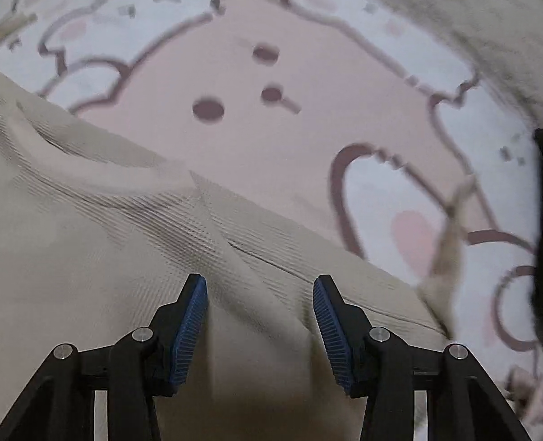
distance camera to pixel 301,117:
0.20 m.
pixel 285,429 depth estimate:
0.12 m.
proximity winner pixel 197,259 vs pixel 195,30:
Pixel 197,259.
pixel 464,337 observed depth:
0.16 m.
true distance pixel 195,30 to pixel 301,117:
0.15 m.
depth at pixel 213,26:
0.22 m.
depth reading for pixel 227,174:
0.17 m.
